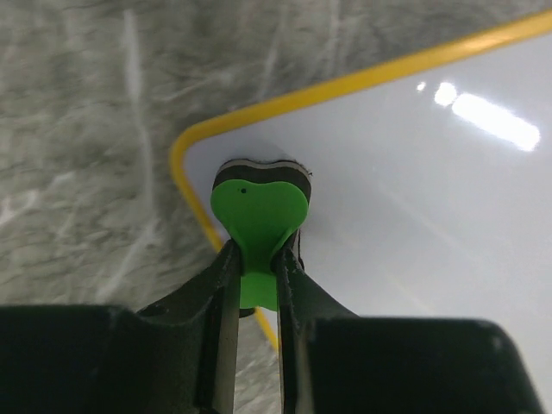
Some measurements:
the spot at x=98, y=89 or the spot at x=113, y=210 nearer to camera The spot at x=98, y=89 is the nearer one.
Find the depth of the spot at x=277, y=366. Use cm. It's about 28.0 centimeters away.
Pick the nearer of the spot at x=495, y=27 and the spot at x=249, y=122. The spot at x=249, y=122 is nearer the lens.
How long would a straight line from the spot at x=113, y=210 to the spot at x=495, y=27 be? Use cm. approx 27.4 centimeters
Compared with the spot at x=17, y=60, is the spot at x=63, y=397 farther from the camera? no
What distance separates the spot at x=63, y=397 from the spot at x=17, y=60? Use cm. Estimated: 12.6 centimeters.
